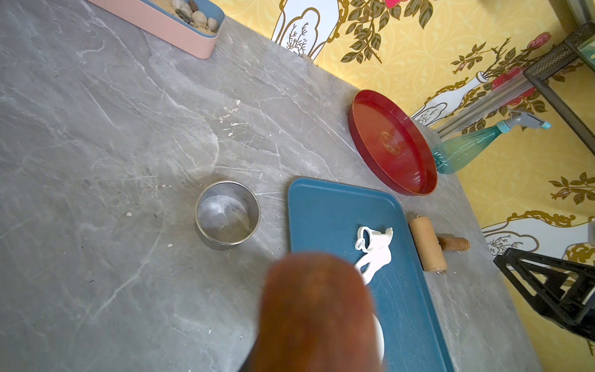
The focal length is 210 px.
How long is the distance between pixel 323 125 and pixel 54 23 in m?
0.412

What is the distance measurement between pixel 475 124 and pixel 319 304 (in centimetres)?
95.6

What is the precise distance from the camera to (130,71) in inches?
10.95

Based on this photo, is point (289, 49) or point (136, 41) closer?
point (136, 41)

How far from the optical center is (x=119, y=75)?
269 millimetres

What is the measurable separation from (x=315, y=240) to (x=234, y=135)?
0.193 meters

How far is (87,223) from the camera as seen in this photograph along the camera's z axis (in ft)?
0.637

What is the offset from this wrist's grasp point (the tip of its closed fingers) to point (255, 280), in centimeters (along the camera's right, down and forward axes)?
(-5.2, 6.0, 15.0)

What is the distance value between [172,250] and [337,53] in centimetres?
56.7

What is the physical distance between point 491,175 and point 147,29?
96.8cm

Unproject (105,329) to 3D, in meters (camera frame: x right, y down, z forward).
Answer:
(-0.161, 0.117, 0.172)

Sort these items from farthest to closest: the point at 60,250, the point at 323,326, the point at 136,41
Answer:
the point at 136,41 > the point at 60,250 > the point at 323,326

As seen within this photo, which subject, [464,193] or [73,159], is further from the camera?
[464,193]

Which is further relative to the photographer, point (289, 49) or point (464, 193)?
point (464, 193)

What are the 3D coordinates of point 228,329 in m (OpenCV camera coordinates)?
(-0.073, 0.144, 0.214)

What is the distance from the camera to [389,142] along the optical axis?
1.825ft

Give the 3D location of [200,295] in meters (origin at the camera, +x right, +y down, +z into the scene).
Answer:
(-0.102, 0.111, 0.214)

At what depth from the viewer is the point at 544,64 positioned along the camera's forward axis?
1.946ft

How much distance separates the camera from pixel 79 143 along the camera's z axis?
217mm

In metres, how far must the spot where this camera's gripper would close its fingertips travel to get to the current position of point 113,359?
0.188

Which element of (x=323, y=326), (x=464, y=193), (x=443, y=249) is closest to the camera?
(x=323, y=326)

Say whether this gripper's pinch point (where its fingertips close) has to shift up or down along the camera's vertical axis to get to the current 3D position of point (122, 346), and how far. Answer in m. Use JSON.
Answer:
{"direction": "down", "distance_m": 0.080}

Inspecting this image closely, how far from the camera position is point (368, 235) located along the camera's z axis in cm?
35.6

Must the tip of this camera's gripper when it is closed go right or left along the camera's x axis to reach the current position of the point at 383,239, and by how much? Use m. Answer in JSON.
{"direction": "right", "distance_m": 0.145}

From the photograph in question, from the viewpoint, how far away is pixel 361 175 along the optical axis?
0.439 meters

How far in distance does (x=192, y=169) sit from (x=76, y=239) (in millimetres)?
120

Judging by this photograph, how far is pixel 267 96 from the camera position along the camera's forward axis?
396 millimetres
